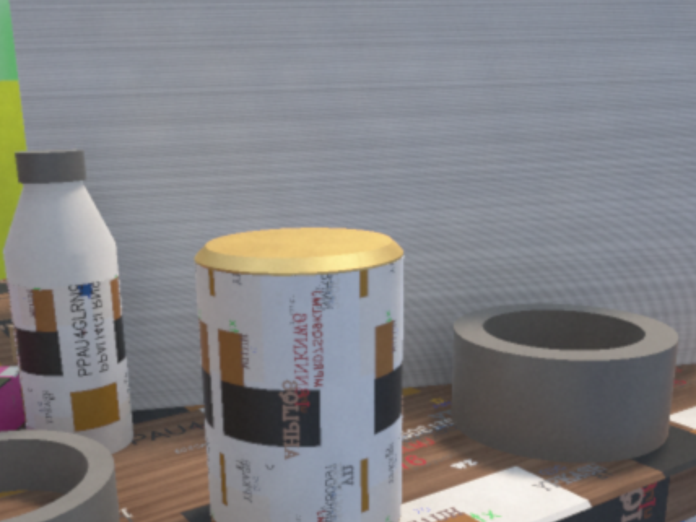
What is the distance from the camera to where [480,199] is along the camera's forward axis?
44.8 centimetres

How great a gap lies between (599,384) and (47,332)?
24.3cm

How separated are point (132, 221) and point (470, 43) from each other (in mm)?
197

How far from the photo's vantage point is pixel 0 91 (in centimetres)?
85.3

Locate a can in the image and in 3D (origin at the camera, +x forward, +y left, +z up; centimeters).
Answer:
[303, 389], at (25.8, 1.4, -4.2)

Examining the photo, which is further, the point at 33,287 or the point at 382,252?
the point at 33,287

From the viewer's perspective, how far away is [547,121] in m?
0.449

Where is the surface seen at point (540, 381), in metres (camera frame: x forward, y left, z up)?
(0.355, -0.085, -0.053)

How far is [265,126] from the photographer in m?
0.415

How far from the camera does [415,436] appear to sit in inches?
15.26

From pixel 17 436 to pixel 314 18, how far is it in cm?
24.5

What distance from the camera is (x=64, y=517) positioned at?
10.35 inches

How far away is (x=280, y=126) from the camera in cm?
41.7

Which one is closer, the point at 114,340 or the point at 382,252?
the point at 382,252

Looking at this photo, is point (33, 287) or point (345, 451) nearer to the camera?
point (345, 451)

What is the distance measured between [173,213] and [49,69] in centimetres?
8.9

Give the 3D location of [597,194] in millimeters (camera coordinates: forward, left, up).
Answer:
(463, -138, 36)

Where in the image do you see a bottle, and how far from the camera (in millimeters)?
[67,304], 346 millimeters

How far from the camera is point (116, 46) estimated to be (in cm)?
39.2
